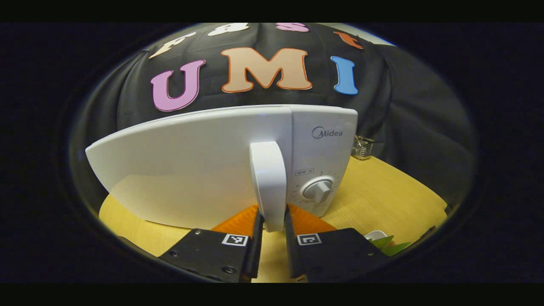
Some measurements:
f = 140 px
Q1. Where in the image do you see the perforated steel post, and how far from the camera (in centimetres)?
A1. The camera can't see the perforated steel post from here.

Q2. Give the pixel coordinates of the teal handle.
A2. I don't see any teal handle in this image.

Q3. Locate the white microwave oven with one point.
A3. (x=204, y=170)

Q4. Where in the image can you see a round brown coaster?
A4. I can't find the round brown coaster in this picture.

